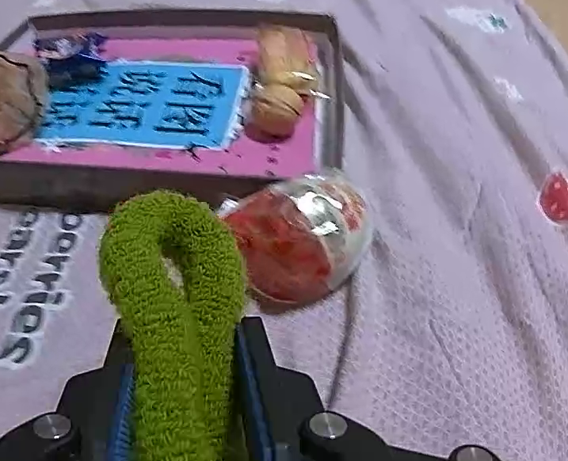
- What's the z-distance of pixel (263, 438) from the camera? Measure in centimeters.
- around 8 cm
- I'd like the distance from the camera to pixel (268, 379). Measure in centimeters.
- around 9 cm
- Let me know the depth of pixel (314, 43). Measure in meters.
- around 0.38 m
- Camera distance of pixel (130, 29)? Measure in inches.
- around 17 in
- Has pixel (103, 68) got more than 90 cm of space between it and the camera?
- no
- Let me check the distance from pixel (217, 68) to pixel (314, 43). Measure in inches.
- around 3 in
